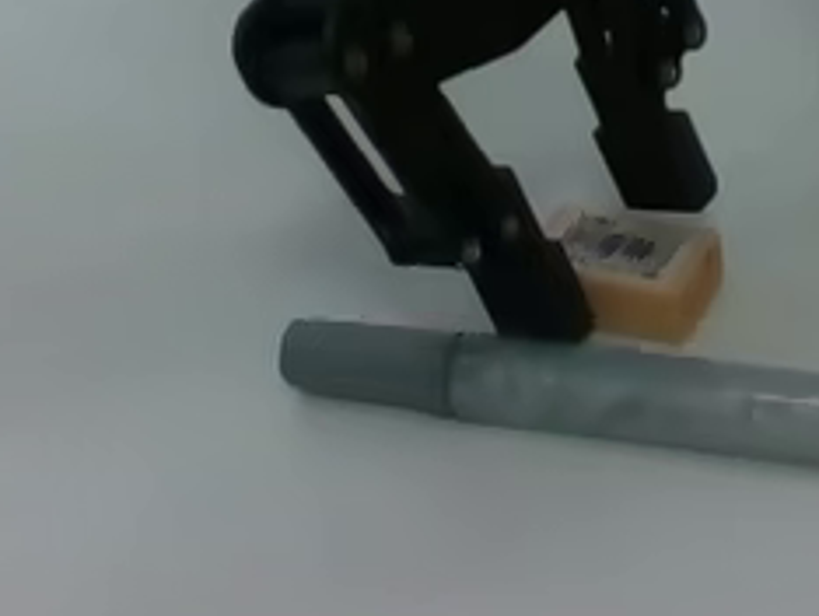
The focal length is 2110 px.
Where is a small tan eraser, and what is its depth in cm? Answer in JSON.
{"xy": [649, 267], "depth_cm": 38.1}
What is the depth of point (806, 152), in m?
0.436
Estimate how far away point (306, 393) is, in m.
0.383
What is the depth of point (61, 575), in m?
0.349
